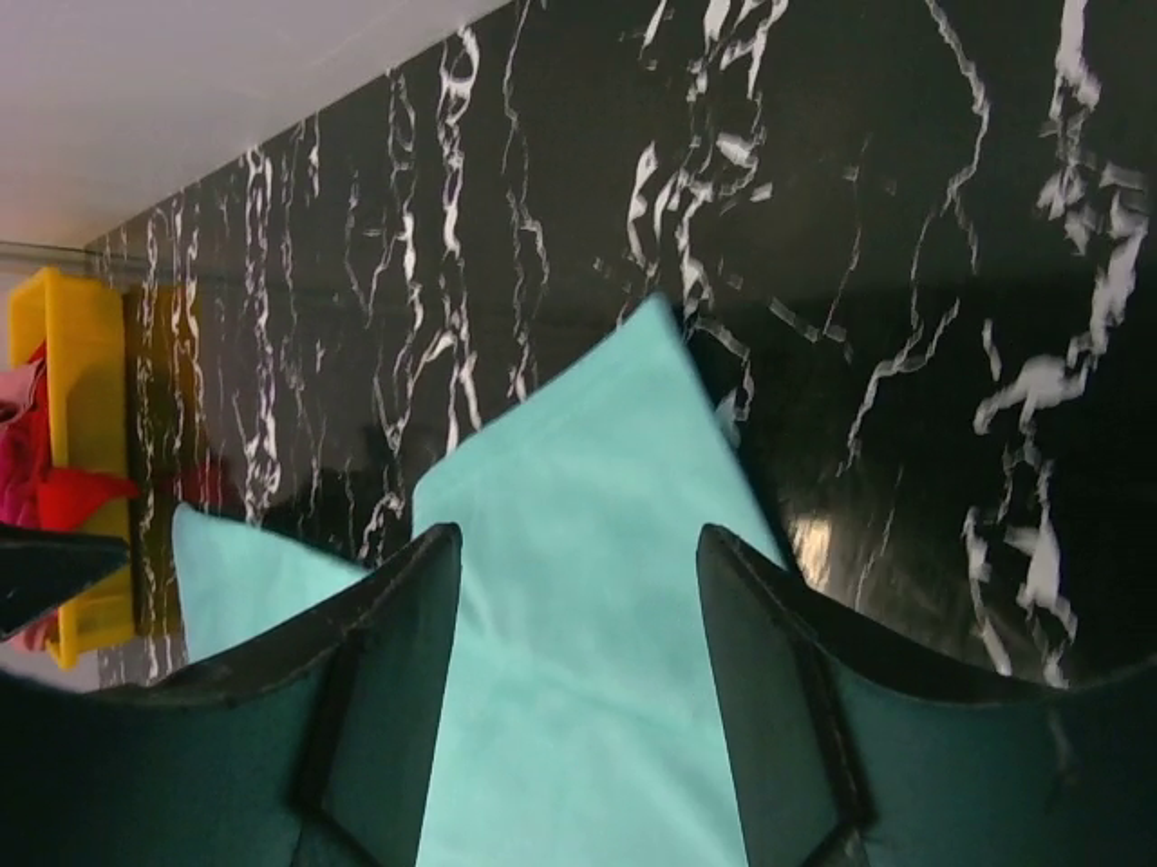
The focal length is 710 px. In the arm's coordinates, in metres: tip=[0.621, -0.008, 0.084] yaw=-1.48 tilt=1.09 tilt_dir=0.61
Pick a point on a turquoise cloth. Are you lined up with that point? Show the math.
Turquoise cloth: at (581, 754)
Where the gripper would land if lowered vertically: (750, 509)
Offset right in the image ≈ -0.074 m
Offset up in the image ≈ -0.093 m
Image right, in the arm's axes = (cos(yaw), sin(yaw)) = (cos(-1.48), sin(-1.48)) = (0.091, -0.996)
Image up, in the arm's axes = (-sin(yaw), cos(yaw)) = (0.996, 0.091)
Move = offset right × image right + offset up × image up = -0.074 × (0.091, -0.996) + (-0.093) × (0.996, 0.091) = (-0.099, 0.065) m
Goal = tip + move = (0.621, -0.008) + (-0.099, 0.065) = (0.522, 0.057) m
Length of the move = √((-0.099)² + 0.065²) = 0.118 m
Lined up (within 0.02 m)? 0.118 ≥ 0.02, so no
